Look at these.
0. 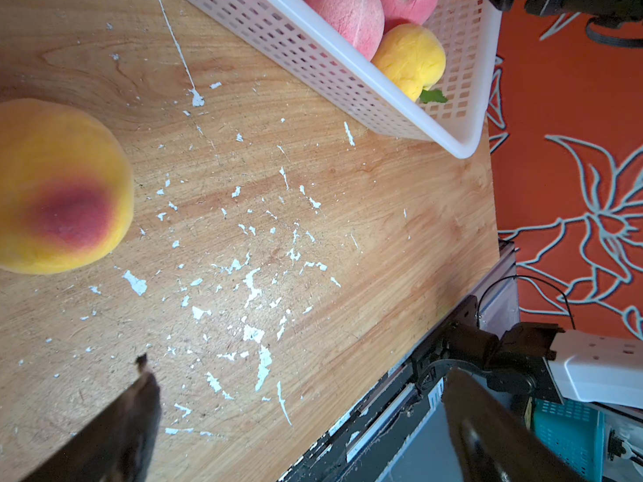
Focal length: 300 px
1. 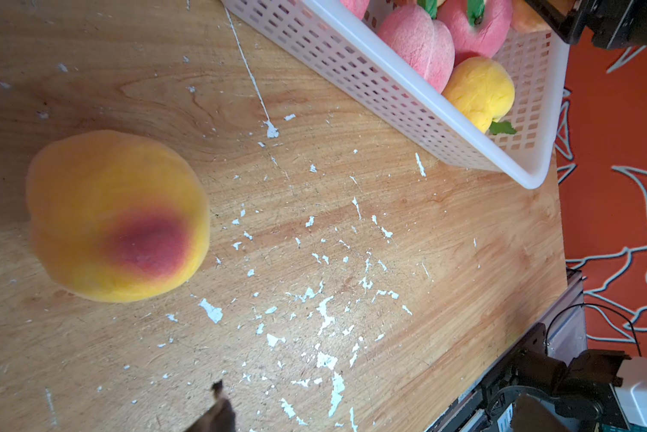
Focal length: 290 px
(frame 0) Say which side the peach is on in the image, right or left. left
